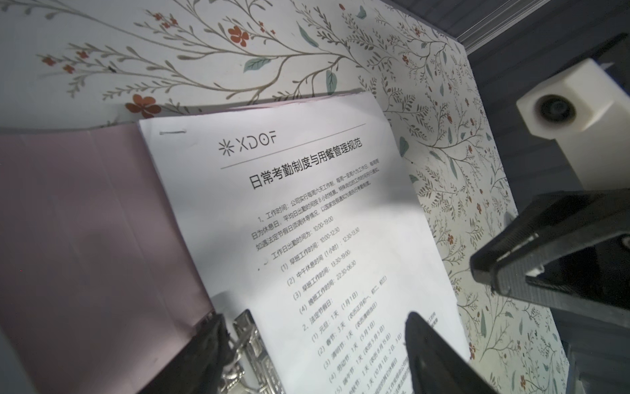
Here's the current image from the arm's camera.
Give a pixel on a clip, and its distance along the optical axis in mm. Return JSON. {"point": [251, 351], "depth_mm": 128}
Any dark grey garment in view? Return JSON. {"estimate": false}
Quick one: the point at [410, 303] nearer the lens than the point at [559, 54]? Return JSON. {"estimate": true}
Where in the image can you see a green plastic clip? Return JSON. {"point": null}
